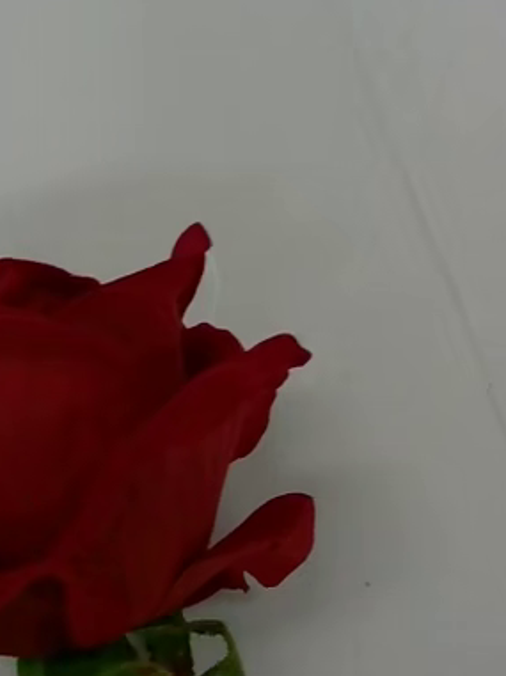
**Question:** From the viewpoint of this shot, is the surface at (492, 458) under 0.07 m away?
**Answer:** No

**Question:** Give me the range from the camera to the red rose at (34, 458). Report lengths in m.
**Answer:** I'd estimate 0.087 m.

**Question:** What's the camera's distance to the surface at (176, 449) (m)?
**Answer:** I'd say 0.090 m.

